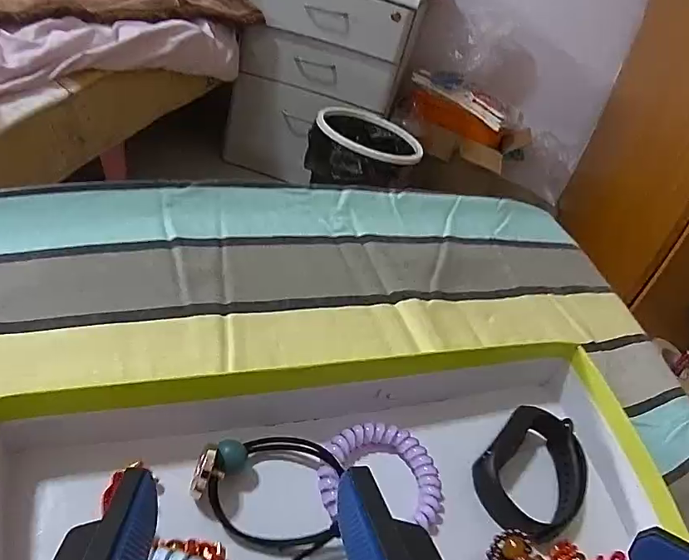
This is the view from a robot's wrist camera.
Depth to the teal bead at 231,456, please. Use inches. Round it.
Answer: Roughly 7 inches.
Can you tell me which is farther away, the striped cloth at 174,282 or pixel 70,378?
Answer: The striped cloth at 174,282 is the farther one.
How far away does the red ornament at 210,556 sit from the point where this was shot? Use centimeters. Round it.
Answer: I'd say 14 centimeters.
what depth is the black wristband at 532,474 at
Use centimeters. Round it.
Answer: I'd estimate 22 centimeters.
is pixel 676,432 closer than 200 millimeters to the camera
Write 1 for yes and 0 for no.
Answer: 0
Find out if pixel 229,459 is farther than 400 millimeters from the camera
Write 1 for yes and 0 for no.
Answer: 0
